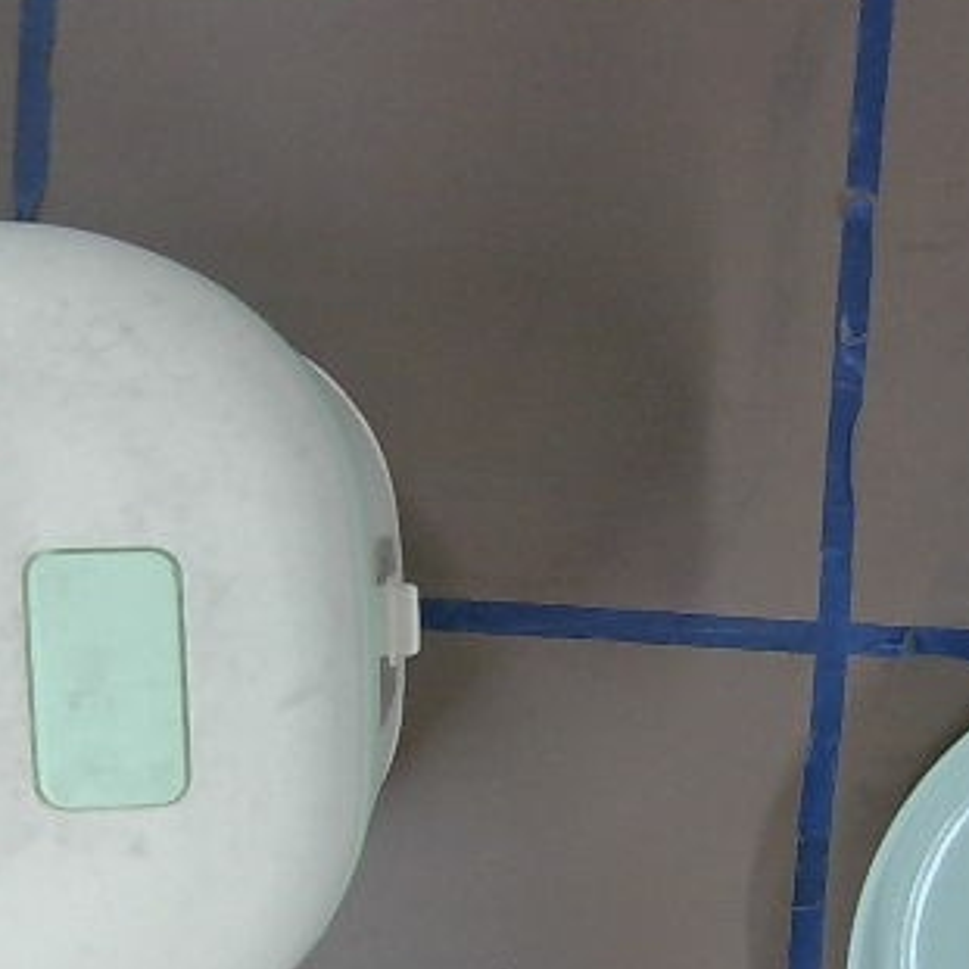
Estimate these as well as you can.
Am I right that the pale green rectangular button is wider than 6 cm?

No

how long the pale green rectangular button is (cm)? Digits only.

4.3

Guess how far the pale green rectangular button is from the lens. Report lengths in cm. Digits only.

24.6

